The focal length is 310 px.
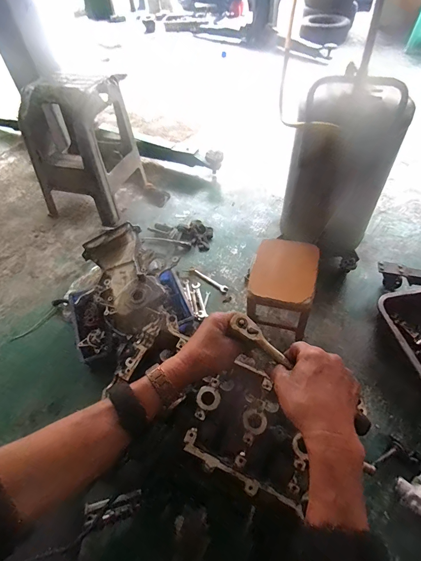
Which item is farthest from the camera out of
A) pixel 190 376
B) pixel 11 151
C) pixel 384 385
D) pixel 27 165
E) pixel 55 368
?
pixel 11 151

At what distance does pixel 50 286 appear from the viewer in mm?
1423

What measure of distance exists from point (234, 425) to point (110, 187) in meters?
1.344

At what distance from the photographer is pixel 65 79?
56.51 inches

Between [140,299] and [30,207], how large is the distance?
1181mm

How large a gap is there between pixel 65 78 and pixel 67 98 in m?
0.083

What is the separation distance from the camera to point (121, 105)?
4.943 feet

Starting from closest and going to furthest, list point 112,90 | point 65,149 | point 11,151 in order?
point 112,90
point 65,149
point 11,151

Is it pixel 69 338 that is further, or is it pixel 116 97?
pixel 116 97

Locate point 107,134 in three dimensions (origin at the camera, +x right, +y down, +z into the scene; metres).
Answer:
(-0.687, -0.978, 2.077)

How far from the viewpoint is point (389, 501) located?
0.871 meters

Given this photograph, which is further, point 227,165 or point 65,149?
point 227,165

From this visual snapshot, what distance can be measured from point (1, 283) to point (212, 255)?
0.996 meters

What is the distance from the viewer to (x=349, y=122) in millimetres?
1044

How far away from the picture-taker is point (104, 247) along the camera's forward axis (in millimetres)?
1235

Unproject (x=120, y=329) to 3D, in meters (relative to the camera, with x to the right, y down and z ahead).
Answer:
(-0.311, 0.172, 1.078)

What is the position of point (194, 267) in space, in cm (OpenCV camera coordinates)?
(-7.4, -5.9, 142.4)

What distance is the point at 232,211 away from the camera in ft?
5.698

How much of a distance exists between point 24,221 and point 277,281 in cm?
142.8

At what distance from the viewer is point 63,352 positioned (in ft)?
3.999

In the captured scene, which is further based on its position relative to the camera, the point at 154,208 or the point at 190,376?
the point at 154,208

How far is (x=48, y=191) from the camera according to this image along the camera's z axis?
1.676 meters

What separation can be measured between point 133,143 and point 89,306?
3.065ft
